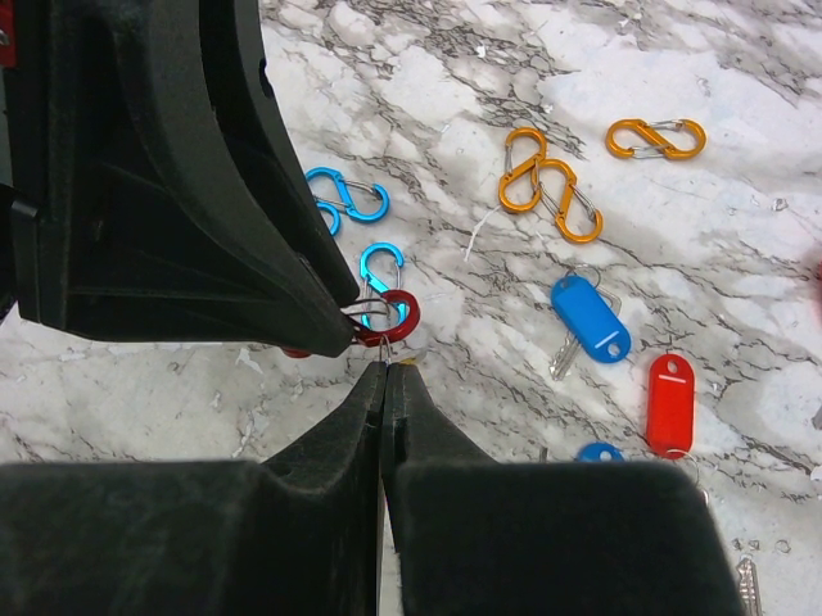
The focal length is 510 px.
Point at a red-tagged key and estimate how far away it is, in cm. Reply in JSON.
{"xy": [672, 388], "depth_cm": 23.5}
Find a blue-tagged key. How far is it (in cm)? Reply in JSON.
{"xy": [581, 307], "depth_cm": 24.8}
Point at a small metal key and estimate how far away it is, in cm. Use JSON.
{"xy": [560, 365], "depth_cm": 24.6}
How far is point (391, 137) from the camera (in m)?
0.289
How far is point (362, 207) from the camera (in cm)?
27.8
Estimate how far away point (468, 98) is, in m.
0.292
